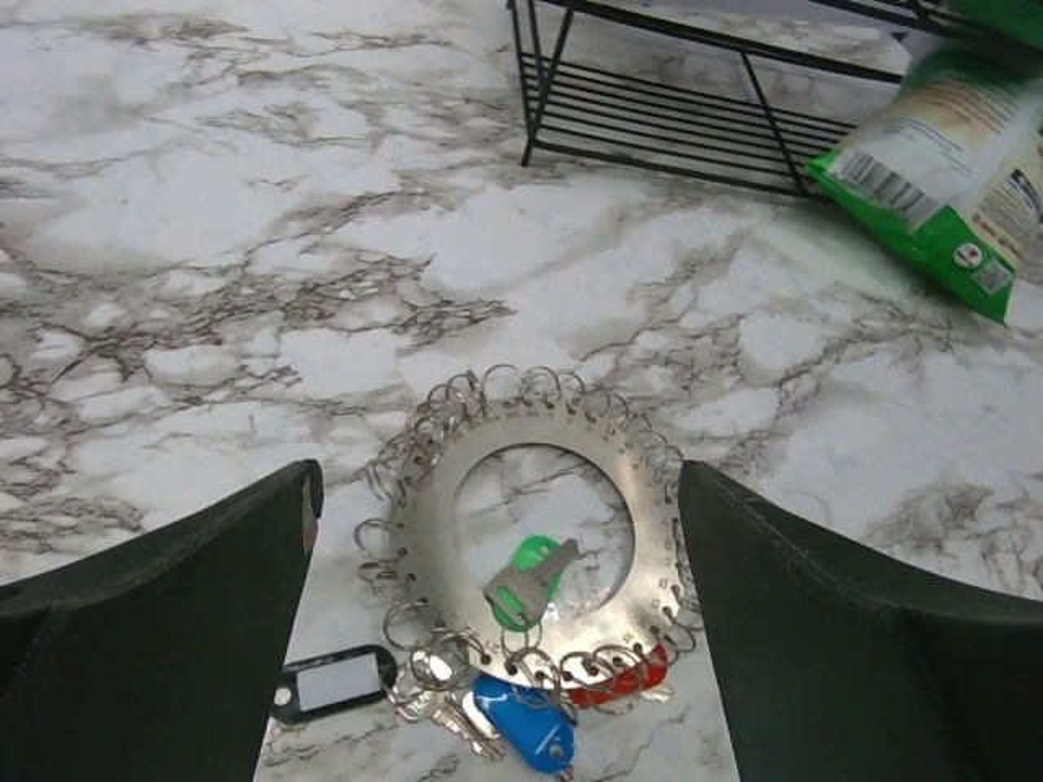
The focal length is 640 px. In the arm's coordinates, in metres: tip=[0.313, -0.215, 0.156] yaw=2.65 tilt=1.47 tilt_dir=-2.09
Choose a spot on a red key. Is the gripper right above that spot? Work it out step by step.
Red key: pixel (642, 676)
Spot straight below the gripper: (423, 627)
Error right in the picture ≈ 0.095 m
Error up in the picture ≈ -0.016 m
Picture right, in the arm's axes = (cos(yaw), sin(yaw)) = (cos(2.65), sin(2.65)) = (-0.882, 0.472)
Picture up, in the arm's axes = (-sin(yaw), cos(yaw)) = (-0.472, -0.882)
Move = error right * picture right + error up * picture up = 0.095 * (-0.882, 0.472) + (-0.016) * (-0.472, -0.882) = (-0.076, 0.059) m
Target = tip + move = (0.313, -0.215) + (-0.076, 0.059) = (0.237, -0.156) m
Distance to move = sqrt((-0.076)^2 + 0.059^2) = 0.096 m
Lined up (within 0.02 m)? 0.096 >= 0.02, so no
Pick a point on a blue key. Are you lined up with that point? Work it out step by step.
Blue key: pixel (538, 732)
Spot straight below the gripper: (423, 627)
Error right in the picture ≈ 0.048 m
Error up in the picture ≈ -0.038 m
Picture right, in the arm's axes = (cos(yaw), sin(yaw)) = (cos(2.65), sin(2.65)) = (-0.882, 0.472)
Picture up, in the arm's axes = (-sin(yaw), cos(yaw)) = (-0.472, -0.882)
Move = error right * picture right + error up * picture up = 0.048 * (-0.882, 0.472) + (-0.038) * (-0.472, -0.882) = (-0.024, 0.056) m
Target = tip + move = (0.313, -0.215) + (-0.024, 0.056) = (0.289, -0.159) m
Distance to move = sqrt((-0.024)^2 + 0.056^2) = 0.061 m
Lined up (within 0.02 m)? 0.061 >= 0.02, so no
